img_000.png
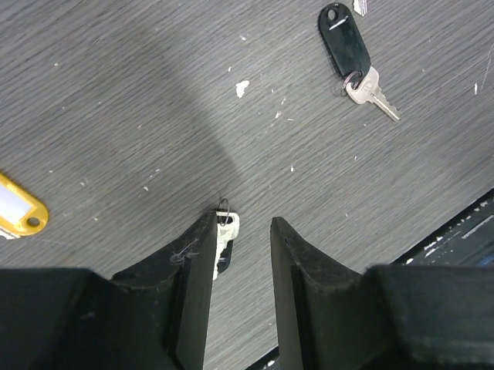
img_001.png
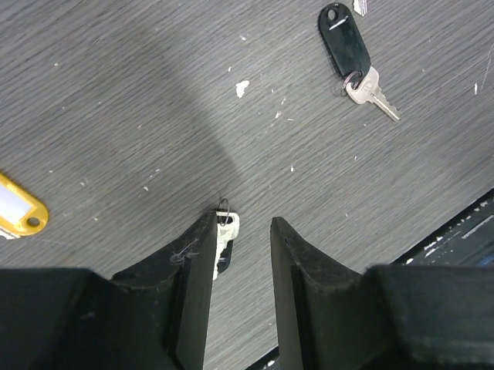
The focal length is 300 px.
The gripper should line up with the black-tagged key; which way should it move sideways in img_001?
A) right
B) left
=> A)
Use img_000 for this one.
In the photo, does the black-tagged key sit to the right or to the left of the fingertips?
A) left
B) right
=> B)
